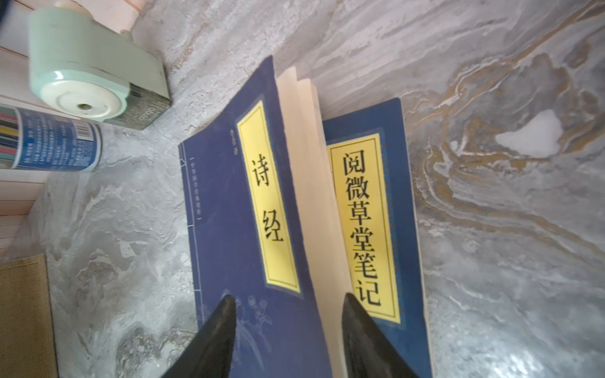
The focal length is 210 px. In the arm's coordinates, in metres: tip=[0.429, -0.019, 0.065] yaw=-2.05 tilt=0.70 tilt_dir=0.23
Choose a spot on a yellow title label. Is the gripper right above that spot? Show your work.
Yellow title label: at (280, 274)
Going straight down, the gripper lands at: (329, 273)
Gap right in the image ~ -0.016 m
Gap up in the image ~ 0.007 m
Image right, in the arm's axes = (cos(yaw), sin(yaw)) = (cos(-2.05), sin(-2.05)) = (-0.461, -0.887)
Image up, in the arm's axes = (-sin(yaw), cos(yaw)) = (0.887, -0.461)
Move = gap right * image right + gap up * image up = -0.016 * (-0.461, -0.887) + 0.007 * (0.887, -0.461) = (0.014, 0.011) m
New position = tip + move = (0.429, -0.019) + (0.014, 0.011) = (0.443, -0.008) m
Distance to move = sqrt(0.014**2 + 0.011**2) = 0.018 m
Lined up (within 0.02 m)? 0.018 < 0.02, so yes
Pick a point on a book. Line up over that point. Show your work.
Book: at (274, 240)
Going straight down, the gripper lands at: (329, 273)
Gap right in the image ~ -0.020 m
Gap up in the image ~ 0.023 m
Image right, in the arm's axes = (cos(yaw), sin(yaw)) = (cos(-2.05), sin(-2.05)) = (-0.461, -0.887)
Image up, in the arm's axes = (-sin(yaw), cos(yaw)) = (0.887, -0.461)
Move = gap right * image right + gap up * image up = -0.020 * (-0.461, -0.887) + 0.023 * (0.887, -0.461) = (0.030, 0.007) m
New position = tip + move = (0.429, -0.019) + (0.030, 0.007) = (0.459, -0.012) m
Distance to move = sqrt(0.030**2 + 0.007**2) = 0.031 m
Lined up to begin with (within 0.02 m)? 0.031 >= 0.02, so no
